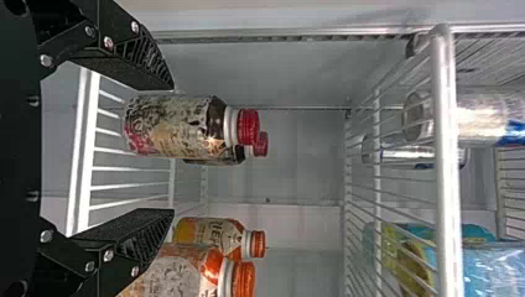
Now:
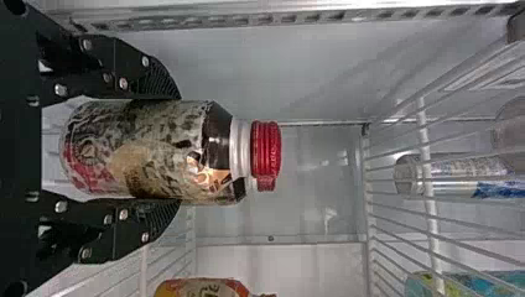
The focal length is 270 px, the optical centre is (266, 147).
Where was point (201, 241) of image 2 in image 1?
[212, 199]
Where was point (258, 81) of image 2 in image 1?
[255, 74]
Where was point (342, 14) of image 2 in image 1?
[300, 37]
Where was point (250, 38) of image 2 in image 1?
[245, 49]
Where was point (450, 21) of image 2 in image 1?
[372, 42]
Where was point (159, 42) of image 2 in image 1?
[187, 50]
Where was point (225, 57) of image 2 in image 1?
[230, 59]
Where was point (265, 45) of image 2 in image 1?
[255, 53]
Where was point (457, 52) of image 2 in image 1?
[390, 59]
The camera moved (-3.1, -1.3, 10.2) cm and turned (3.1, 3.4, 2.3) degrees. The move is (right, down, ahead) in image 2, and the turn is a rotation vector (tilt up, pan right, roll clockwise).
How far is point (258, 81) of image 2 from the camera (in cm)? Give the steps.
In image 1: (255, 74)
Lens distortion: small
With the camera's turn undone = (255, 74) rotated by (-3.1, -3.4, -2.3) degrees = (237, 90)
Disparity in x = 237 - 258 = -21 px
Pixels from centre = 237 - 266 = -29 px
Depth = (focal length × move right - pixels from centre × move ahead) / disparity = (270 × (-3.1) - (-29) × 10.2) / (-21) = (-837 - (-295.8)) / (-21) = -541.2 / (-21) = 25.8 cm
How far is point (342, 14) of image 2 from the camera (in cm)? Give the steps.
In image 1: (300, 37)
Lens distortion: small
With the camera's turn undone = (300, 37) rotated by (-3.1, -3.4, -2.3) degrees = (279, 53)
Disparity in x = 279 - 342 = -63 px
Pixels from centre = 279 - 266 = 13 px
Depth = (focal length × move right - pixels from centre × move ahead) / disparity = (270 × (-3.1) - 13 × 10.2) / (-63) = (-837 - 132.6) / (-63) = -969.6 / (-63) = 15.4 cm
